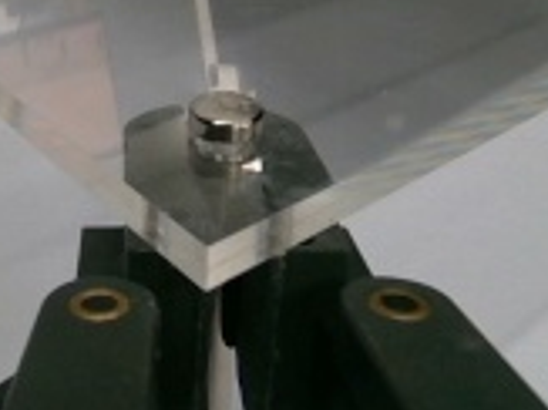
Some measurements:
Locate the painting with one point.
I don't see the painting anywhere in the frame.
In this picture, how far from the camera is the round silver magnet?
8.5 centimetres
